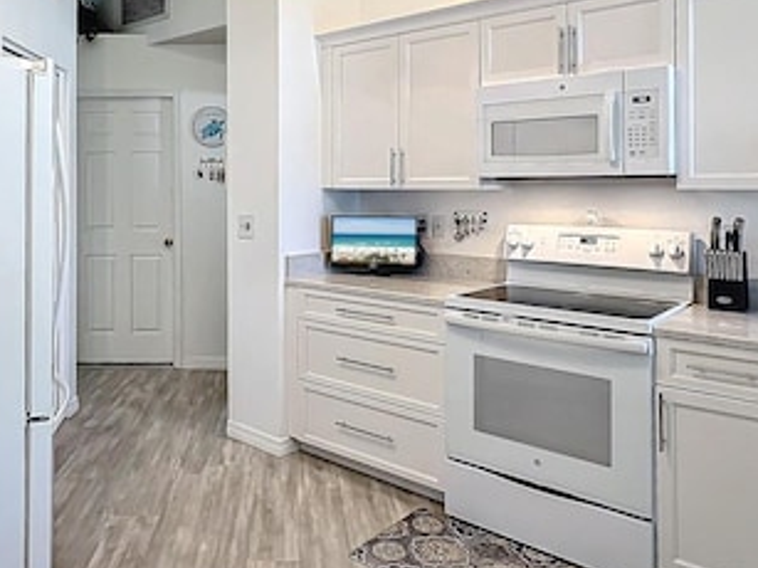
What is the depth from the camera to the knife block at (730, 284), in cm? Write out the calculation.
Edge pixels: (726, 249), (726, 311)
Real size parallel to the image plane ≈ 23.4 cm
Apparent size = 311 − 249 = 62 px
Focal length ≈ 730 px
Depth = focal length × real size ÷ apparent size = 730 × 23.4 ÷ 62 = 275.5 cm
